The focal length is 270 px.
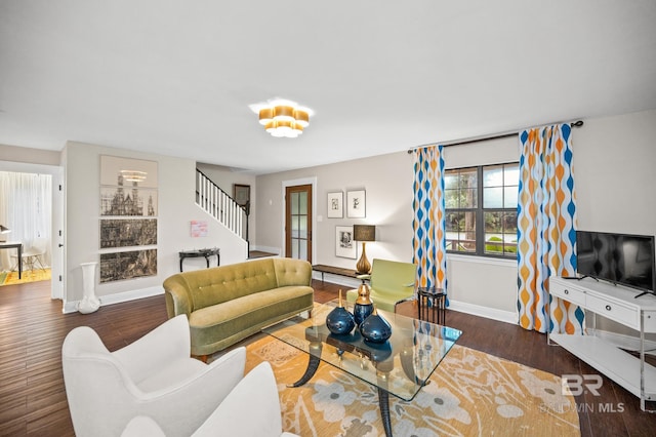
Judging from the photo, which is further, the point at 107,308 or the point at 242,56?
the point at 107,308

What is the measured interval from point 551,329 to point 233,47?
14.6 ft

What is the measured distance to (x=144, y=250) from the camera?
484 cm

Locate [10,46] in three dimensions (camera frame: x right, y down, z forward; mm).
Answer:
(-2092, -1132, 1801)

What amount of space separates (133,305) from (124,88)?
138 inches

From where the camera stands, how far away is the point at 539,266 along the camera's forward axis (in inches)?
134

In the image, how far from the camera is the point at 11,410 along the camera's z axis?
2.07 meters

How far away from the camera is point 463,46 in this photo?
1825 mm

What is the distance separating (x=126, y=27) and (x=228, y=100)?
1055mm

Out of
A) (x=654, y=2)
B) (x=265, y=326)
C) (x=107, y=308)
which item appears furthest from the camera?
(x=107, y=308)

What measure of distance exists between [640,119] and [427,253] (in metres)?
2.77

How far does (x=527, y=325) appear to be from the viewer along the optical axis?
347cm

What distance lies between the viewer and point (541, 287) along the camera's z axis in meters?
3.38

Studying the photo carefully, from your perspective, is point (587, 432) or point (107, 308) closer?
point (587, 432)

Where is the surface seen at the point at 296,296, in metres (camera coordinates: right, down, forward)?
(-0.41, 1.03, 3.59)

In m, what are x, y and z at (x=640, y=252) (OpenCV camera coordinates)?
(2.78, 0.31, 2.43)

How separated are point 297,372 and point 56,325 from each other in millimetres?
3511

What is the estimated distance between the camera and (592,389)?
2322 millimetres

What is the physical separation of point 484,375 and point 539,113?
2.78 m

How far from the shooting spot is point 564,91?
8.17 ft

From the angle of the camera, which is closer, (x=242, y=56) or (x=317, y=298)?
(x=242, y=56)

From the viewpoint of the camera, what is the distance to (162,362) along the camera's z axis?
185 cm

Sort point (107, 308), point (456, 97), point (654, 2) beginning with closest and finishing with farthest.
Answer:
point (654, 2) < point (456, 97) < point (107, 308)
